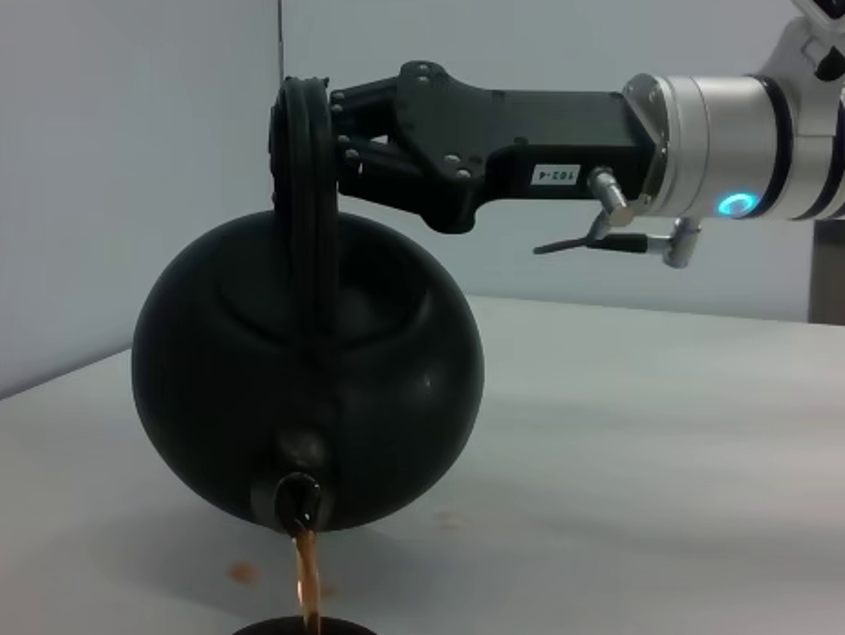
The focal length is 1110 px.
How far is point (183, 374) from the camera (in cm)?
36.3
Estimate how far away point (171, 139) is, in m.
0.798
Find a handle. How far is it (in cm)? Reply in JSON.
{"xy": [299, 174], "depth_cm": 34.0}
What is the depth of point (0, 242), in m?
0.659
